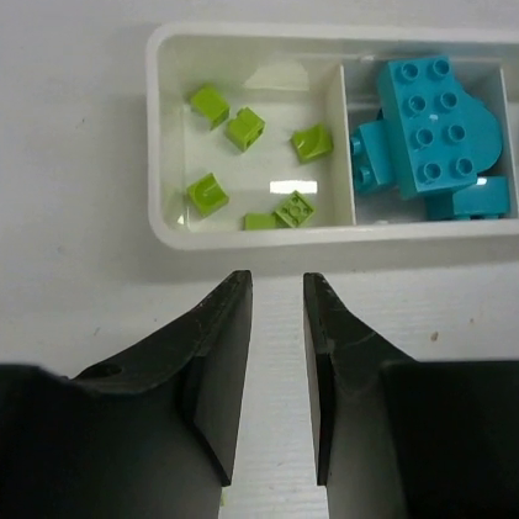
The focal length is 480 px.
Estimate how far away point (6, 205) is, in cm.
24.1
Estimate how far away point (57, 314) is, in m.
0.239
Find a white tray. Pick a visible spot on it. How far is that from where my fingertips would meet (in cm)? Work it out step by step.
Where the fingertips would meet: pixel (283, 282), depth ~ 14.9 cm
White tray: pixel (303, 75), depth ~ 24.6 cm
Ahead = object depth - fingertip depth = 24.6 - 14.9 = 9.7 cm
Right of the fingertips ~ 0.7 cm
Down from the fingertips ~ -9.5 cm
Total distance = sqrt(ahead**2 + right**2 + down**2) = sqrt(9.7**2 + 0.7**2 + (-9.5)**2) = 13.6 cm
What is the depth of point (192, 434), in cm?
7.6
